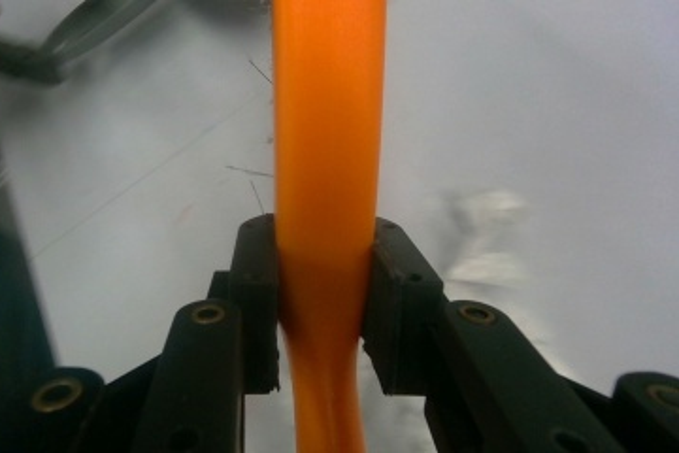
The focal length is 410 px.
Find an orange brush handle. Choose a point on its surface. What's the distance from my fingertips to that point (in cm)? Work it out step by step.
Where the fingertips would meet: pixel (312, 250), depth ≈ 11.2 cm
Orange brush handle: pixel (327, 31), depth ≈ 7.8 cm
Ahead = object depth - fingertip depth = 7.8 - 11.2 = -3.4 cm
Right of the fingertips ≈ 0.0 cm
Down from the fingertips ≈ -4.4 cm
Straight-line distance = √(ahead² + right² + down²) = √((-3.4)² + 0.0² + (-4.4)²) = 5.6 cm
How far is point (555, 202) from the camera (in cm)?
18.8
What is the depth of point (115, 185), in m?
0.276
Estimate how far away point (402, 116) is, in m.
0.222
